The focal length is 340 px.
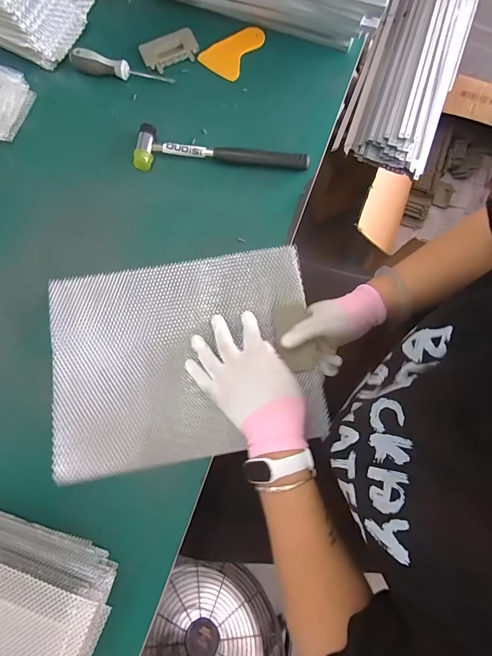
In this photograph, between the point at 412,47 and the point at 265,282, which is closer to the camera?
the point at 265,282

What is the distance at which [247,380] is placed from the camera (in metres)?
0.39

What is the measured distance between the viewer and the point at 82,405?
414 millimetres

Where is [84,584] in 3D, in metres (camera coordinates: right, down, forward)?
(-0.167, 0.265, 0.348)

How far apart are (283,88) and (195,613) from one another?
3.580 ft

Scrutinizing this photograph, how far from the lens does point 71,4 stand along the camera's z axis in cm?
50.7

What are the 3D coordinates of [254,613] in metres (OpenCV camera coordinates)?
(0.022, 0.722, 0.851)

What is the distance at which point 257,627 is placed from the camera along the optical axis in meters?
0.83

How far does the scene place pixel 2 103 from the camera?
0.48 metres

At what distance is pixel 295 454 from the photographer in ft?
1.12

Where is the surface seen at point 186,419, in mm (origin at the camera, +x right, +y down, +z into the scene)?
(-75, 114, 422)

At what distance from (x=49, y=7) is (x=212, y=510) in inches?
31.88

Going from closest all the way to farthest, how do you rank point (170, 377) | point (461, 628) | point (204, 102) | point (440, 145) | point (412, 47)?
point (461, 628), point (170, 377), point (204, 102), point (412, 47), point (440, 145)

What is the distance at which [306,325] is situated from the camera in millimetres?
416

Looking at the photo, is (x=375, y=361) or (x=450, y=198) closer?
(x=375, y=361)

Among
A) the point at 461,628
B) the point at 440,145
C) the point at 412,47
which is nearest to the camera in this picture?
the point at 461,628

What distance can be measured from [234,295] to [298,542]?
0.29 metres

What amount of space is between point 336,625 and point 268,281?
0.36 m

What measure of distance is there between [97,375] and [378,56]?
91.6 centimetres

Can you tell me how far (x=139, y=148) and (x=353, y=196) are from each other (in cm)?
79.0

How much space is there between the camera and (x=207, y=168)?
47.6 cm

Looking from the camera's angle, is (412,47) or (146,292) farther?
(412,47)

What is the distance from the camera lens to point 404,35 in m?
0.76
